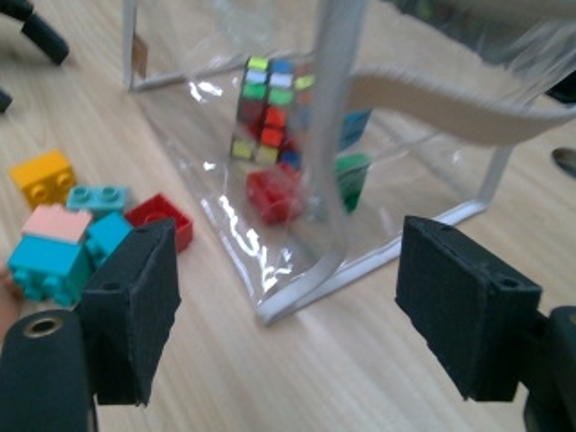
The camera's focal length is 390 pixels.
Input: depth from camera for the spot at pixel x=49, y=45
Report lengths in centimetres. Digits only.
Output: 32.6
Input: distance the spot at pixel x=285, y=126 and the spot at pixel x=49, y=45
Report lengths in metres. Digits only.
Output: 0.232
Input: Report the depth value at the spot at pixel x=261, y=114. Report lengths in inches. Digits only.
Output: 10.5
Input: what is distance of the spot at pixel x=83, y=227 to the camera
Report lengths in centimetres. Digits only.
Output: 20.1
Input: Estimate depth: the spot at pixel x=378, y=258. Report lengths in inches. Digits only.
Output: 10.2
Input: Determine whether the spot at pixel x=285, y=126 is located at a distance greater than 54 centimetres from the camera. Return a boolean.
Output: false
